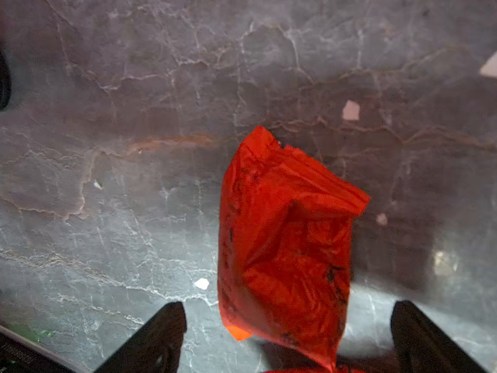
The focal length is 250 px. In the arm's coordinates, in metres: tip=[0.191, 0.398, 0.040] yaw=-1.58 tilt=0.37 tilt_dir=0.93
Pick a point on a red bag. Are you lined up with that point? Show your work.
Red bag: at (283, 246)
Going straight down, the gripper lands at: (286, 319)
Offset right in the picture ≈ -0.002 m
Offset up in the picture ≈ 0.026 m
Picture right, in the arm's axes = (cos(yaw), sin(yaw)) = (cos(-1.58), sin(-1.58)) = (-0.009, -1.000)
Picture up, in the arm's axes = (-sin(yaw), cos(yaw)) = (1.000, -0.009)
Move = offset right * picture right + offset up * picture up = -0.002 * (-0.009, -1.000) + 0.026 * (1.000, -0.009) = (0.026, 0.002) m
Goal = tip + move = (0.191, 0.398) + (0.026, 0.002) = (0.217, 0.400) m
Distance to move = sqrt(0.026^2 + 0.002^2) = 0.026 m
Lined up (within 0.02 m)? 0.026 >= 0.02, so no
